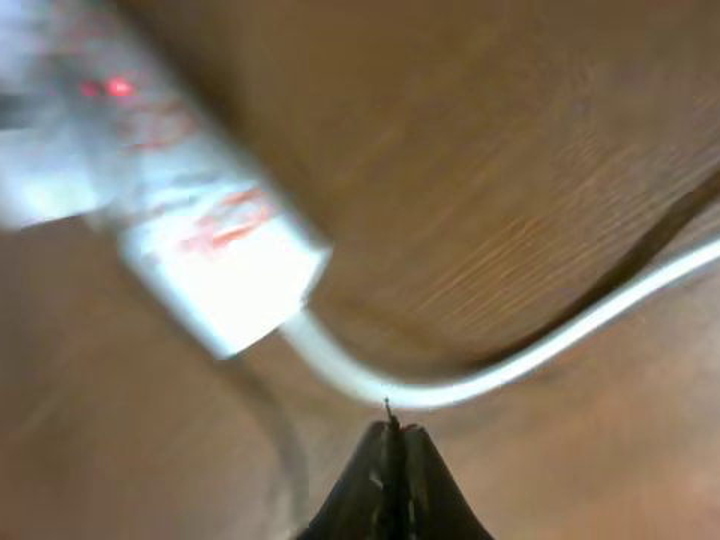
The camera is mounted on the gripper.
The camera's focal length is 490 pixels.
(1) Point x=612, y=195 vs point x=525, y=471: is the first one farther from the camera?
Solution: no
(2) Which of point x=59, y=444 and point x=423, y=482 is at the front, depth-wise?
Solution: point x=423, y=482
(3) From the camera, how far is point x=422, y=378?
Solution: approximately 9.8 inches
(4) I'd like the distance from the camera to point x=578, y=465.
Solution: approximately 9.2 inches
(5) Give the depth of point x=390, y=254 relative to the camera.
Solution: approximately 9.3 inches
